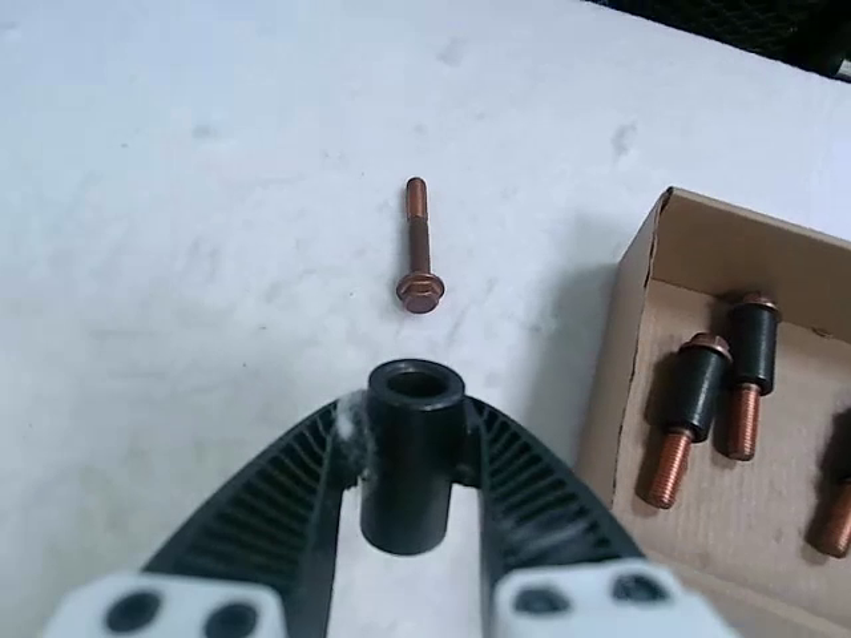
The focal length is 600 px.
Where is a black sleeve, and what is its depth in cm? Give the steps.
Location: (414, 459)
Edge pixels: (418, 553), (426, 360)
Size in the image = √((426 - 418)² + (553 - 360)²) = 193 px
Actual size ≈ 4.1 cm
Depth = focal length × actual size / size in the image = 600 × 4.1 / 193 = 12.7 cm
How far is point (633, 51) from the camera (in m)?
0.395
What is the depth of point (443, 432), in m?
0.117
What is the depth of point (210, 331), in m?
0.250
